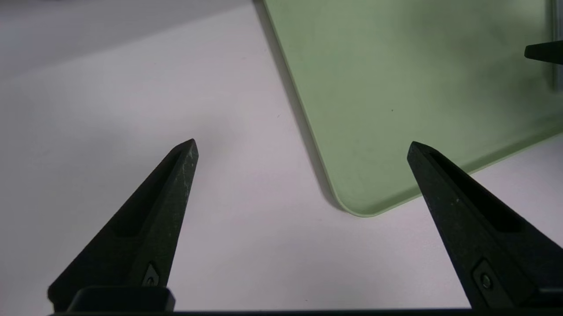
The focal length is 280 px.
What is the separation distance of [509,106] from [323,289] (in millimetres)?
273

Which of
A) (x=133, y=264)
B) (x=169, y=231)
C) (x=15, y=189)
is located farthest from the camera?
(x=15, y=189)

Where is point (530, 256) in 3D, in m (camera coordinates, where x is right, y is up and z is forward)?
(0.061, -0.023, 0.068)

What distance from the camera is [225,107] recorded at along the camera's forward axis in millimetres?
256

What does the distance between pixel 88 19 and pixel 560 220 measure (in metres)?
0.512

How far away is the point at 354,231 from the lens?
274 millimetres

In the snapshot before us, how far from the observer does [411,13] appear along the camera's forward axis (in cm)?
28.2

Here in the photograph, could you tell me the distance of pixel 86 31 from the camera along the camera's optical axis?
23.8cm

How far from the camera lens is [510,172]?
0.301 meters

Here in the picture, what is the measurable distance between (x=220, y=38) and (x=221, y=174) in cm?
12.3

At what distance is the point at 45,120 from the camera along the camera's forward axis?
0.233 metres

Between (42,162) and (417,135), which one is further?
(417,135)

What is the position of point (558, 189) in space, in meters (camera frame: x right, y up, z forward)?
(0.306, -0.033, 0.310)

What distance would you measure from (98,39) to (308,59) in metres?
0.184

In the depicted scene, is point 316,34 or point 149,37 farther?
point 316,34

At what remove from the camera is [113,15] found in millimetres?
242

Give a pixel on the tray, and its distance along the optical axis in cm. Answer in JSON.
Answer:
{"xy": [395, 110], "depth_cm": 27.9}

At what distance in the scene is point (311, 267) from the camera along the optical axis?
10.51 inches
